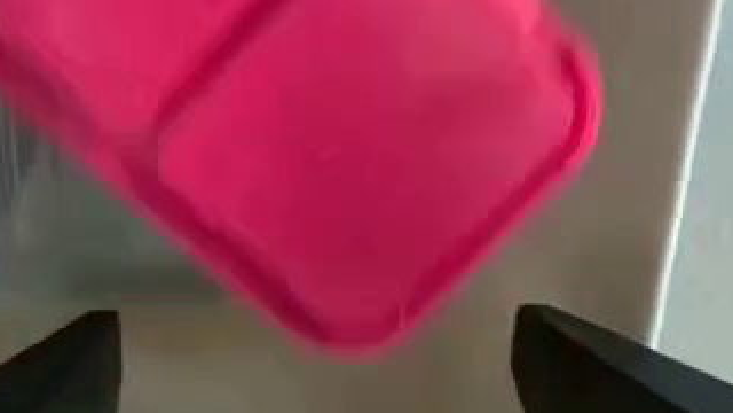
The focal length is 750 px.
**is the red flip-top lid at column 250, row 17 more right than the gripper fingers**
No.

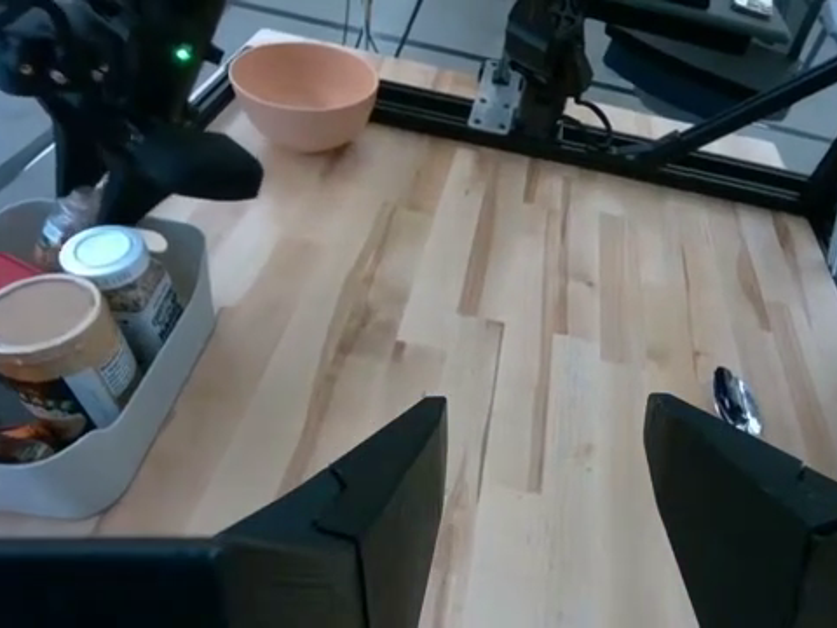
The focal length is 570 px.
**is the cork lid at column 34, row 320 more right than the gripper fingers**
No.

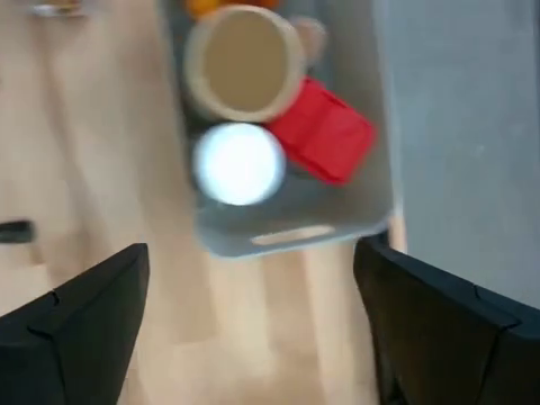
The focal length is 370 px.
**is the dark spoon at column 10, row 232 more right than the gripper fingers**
No.

